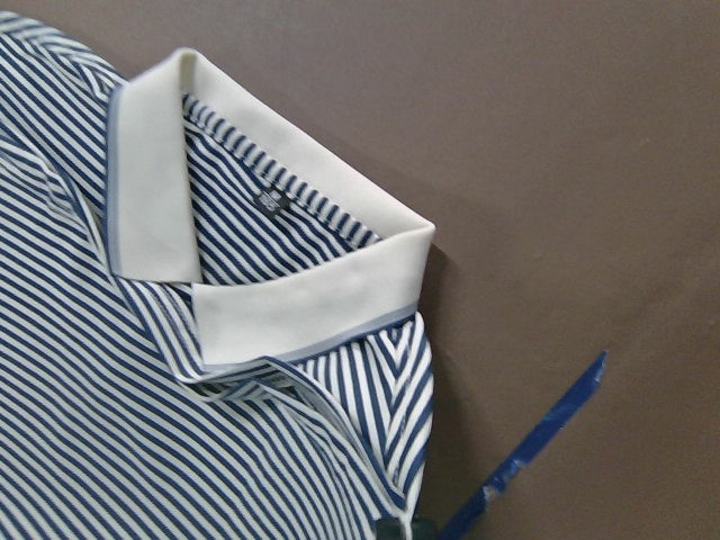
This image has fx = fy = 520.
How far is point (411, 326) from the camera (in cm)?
23.9
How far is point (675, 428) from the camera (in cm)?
25.2
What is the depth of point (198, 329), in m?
0.259
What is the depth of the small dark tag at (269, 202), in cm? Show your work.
Actual size ≈ 1.4 cm
Edge pixels: (260, 210), (282, 193)
Size in the image = √((282 − 260)² + (210 − 193)²) = 28 px
Distance from the camera = focal length × actual size / size in the image = 520 × 1.4 / 28 = 26.0 cm
